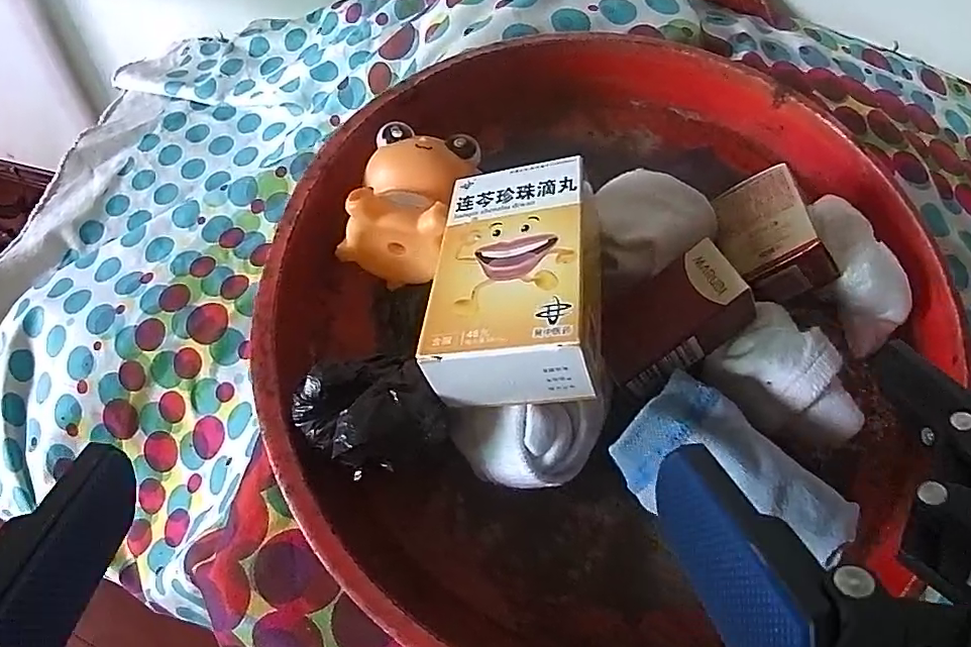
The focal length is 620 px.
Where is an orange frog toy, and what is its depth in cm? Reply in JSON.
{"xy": [400, 207], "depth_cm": 23.6}
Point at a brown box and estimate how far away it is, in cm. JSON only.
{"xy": [663, 325], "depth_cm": 21.1}
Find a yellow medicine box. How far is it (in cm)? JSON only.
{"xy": [512, 311], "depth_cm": 17.9}
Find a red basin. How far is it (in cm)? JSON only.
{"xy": [551, 603], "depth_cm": 19.8}
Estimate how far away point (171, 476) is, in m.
0.355
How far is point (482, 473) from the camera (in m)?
0.214
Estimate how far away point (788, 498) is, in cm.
16.0
